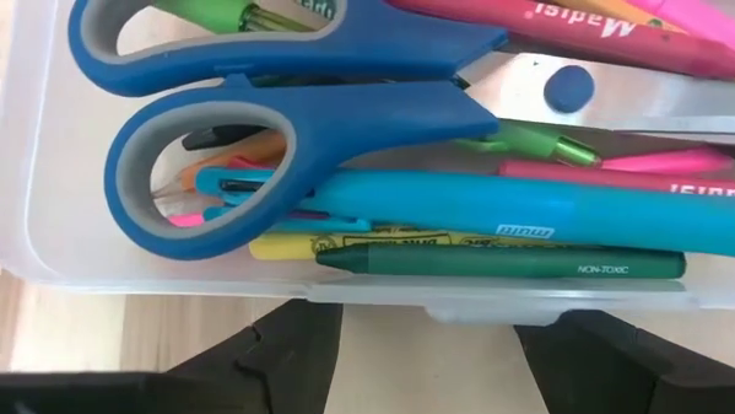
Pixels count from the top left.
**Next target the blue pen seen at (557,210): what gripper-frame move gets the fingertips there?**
2.1 centimeters to the right; 3.1 centimeters up; 2.2 centimeters back

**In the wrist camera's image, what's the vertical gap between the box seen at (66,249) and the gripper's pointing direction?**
0.7 centimeters up

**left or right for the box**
Left

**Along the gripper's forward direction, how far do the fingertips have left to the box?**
Approximately 1.3 centimeters

